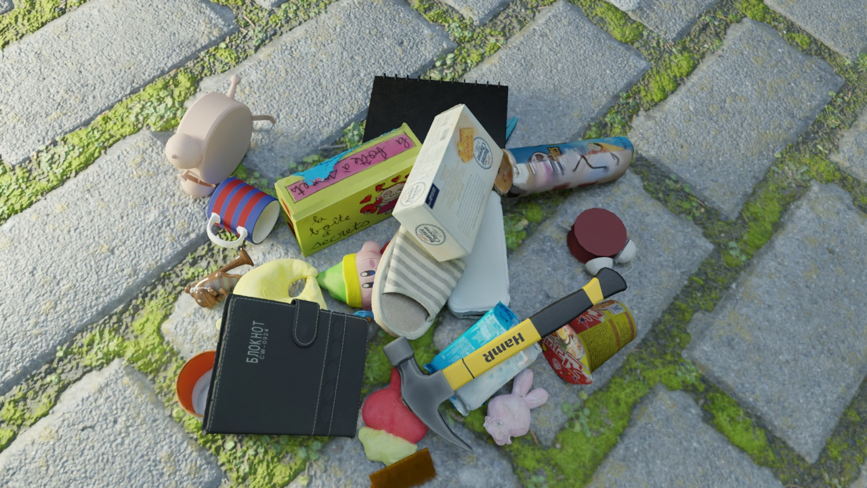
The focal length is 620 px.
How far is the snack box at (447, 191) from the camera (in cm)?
86.2
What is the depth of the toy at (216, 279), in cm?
88.4
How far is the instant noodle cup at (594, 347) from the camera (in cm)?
88.2
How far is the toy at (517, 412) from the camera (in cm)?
84.5
